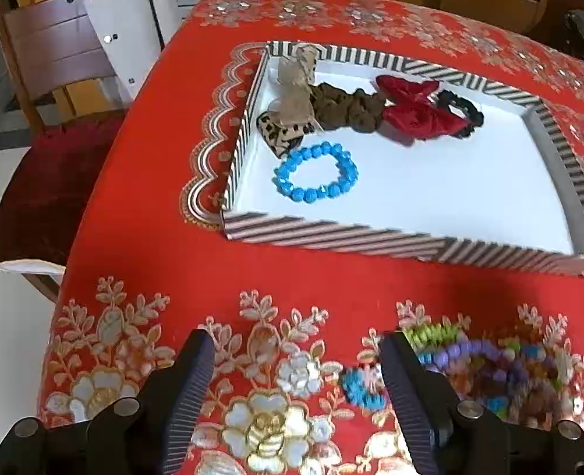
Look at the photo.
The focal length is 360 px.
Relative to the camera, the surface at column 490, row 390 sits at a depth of 0.192 m.
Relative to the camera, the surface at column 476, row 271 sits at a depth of 0.247 m.
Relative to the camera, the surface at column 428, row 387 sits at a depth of 0.083 m.
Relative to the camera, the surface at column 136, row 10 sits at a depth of 0.631 m.
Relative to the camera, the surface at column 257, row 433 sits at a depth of 0.183 m.
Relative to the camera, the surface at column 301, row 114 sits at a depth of 0.269 m.
